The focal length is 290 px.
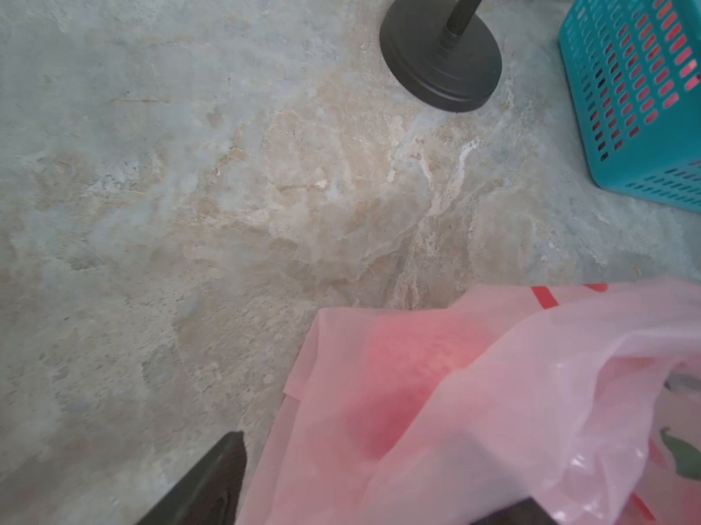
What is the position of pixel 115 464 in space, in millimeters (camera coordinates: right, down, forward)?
(-106, 85, 129)

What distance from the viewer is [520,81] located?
288 millimetres

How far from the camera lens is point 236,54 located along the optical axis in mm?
212

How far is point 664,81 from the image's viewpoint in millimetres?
215

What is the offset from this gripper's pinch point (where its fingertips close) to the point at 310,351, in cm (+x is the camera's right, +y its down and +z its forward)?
(-2.3, -0.6, 7.2)

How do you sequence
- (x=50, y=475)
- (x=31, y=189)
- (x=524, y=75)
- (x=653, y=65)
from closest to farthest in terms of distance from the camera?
(x=50, y=475) < (x=31, y=189) < (x=653, y=65) < (x=524, y=75)

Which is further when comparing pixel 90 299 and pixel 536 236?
pixel 536 236

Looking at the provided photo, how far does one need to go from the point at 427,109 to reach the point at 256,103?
0.444 feet

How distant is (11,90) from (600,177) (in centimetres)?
41.9

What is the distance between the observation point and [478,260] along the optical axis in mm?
215

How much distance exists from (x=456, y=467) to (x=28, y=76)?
276mm

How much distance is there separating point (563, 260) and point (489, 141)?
11.1cm

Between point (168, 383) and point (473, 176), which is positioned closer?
point (168, 383)

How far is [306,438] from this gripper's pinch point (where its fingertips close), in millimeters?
68

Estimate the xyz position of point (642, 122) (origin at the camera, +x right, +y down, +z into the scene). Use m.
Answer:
(0.222, -0.100, 0.226)

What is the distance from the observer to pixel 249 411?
148 mm

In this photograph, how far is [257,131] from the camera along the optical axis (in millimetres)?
199

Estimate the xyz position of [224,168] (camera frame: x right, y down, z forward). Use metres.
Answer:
(-0.079, -0.054, 0.185)

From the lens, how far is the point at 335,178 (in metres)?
0.203

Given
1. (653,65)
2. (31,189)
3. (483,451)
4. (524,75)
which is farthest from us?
(524,75)

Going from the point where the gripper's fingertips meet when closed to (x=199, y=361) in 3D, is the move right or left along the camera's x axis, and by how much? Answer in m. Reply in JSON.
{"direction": "left", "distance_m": 0.078}

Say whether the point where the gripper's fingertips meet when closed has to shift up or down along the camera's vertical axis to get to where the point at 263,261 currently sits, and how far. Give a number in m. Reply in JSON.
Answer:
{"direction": "up", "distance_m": 0.054}

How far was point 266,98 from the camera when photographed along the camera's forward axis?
20.8 cm

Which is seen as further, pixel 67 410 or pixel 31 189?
pixel 31 189

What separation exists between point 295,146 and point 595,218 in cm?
26.2

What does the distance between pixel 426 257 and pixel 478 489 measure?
0.147 meters

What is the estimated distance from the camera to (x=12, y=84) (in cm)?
16.7
